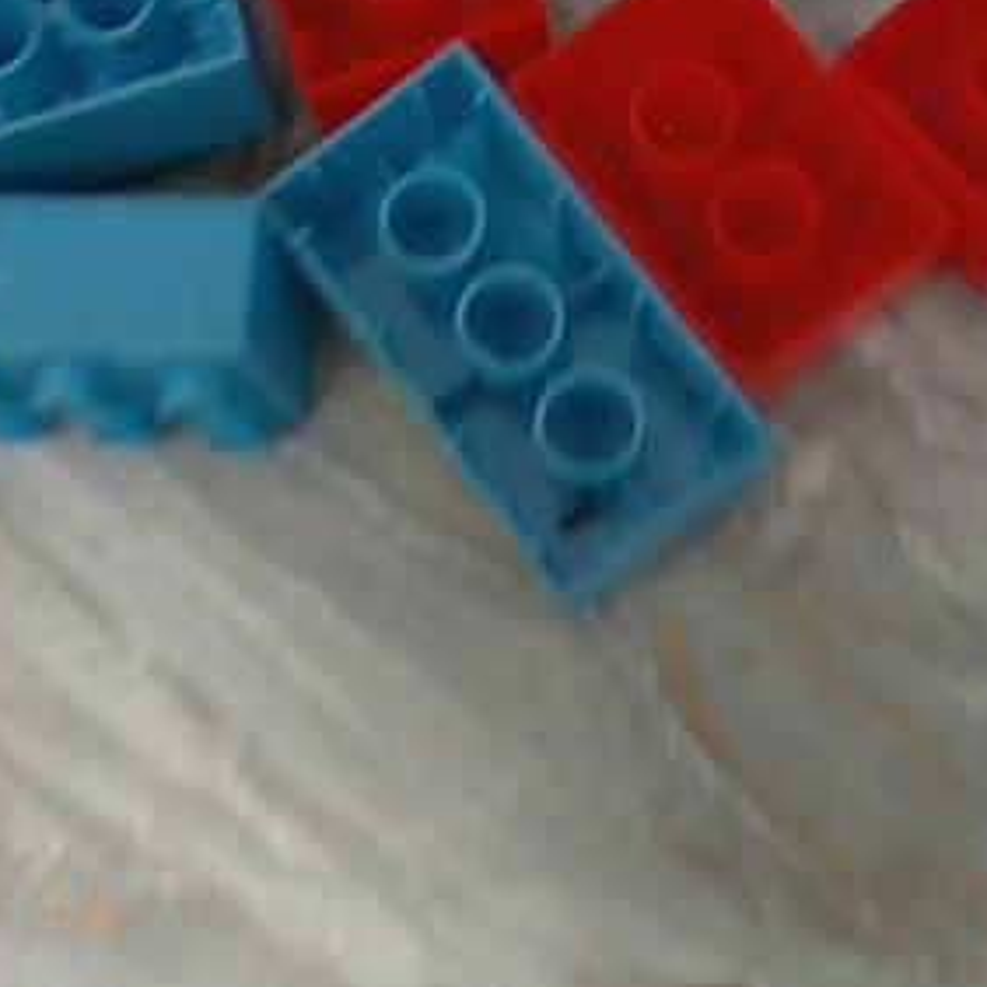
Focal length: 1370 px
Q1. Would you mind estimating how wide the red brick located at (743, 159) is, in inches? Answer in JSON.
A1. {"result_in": 1.2}

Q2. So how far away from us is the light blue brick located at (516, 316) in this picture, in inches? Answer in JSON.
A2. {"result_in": 6.6}

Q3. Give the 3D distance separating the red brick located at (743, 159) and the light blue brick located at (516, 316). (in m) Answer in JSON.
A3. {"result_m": 0.033}

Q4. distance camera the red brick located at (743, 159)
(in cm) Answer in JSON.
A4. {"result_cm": 16.4}

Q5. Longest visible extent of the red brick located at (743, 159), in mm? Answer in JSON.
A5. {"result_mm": 49}

